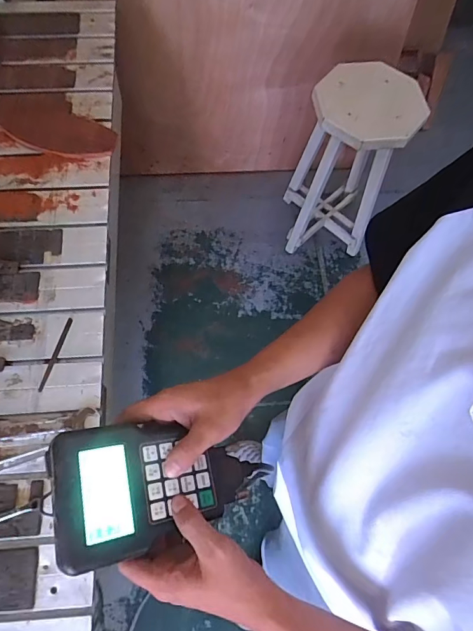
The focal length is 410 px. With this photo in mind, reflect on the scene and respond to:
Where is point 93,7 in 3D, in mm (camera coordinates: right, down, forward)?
(-403, -866, 1160)

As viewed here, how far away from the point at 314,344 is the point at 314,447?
4.22 inches

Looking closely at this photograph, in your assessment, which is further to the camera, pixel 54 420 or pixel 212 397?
pixel 54 420

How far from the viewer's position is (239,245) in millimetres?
1752

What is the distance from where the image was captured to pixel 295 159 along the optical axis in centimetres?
188.7

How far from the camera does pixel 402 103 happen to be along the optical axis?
50.64 inches

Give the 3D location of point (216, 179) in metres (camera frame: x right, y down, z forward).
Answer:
(-0.093, -0.615, 1.889)

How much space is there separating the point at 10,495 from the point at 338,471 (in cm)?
56.9

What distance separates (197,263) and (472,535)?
5.007ft

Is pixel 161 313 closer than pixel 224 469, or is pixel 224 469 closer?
pixel 224 469

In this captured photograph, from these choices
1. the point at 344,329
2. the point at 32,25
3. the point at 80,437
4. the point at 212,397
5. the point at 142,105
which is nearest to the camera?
the point at 80,437

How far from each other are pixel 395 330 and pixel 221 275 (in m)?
1.386

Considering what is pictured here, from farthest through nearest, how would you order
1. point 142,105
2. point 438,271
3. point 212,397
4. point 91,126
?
point 142,105 → point 91,126 → point 212,397 → point 438,271

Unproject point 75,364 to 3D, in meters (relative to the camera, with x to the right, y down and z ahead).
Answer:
(-0.302, 0.092, 0.763)

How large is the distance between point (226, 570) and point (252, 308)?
1.348 metres

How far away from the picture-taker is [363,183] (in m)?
1.748

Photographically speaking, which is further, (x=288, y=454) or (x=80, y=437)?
(x=288, y=454)

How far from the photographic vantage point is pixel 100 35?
1.107 meters

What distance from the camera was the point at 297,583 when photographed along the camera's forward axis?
0.723 metres

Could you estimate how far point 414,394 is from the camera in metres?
0.300

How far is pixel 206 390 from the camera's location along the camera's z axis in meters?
0.388

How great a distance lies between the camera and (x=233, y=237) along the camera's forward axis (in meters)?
1.770

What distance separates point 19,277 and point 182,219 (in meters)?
1.045
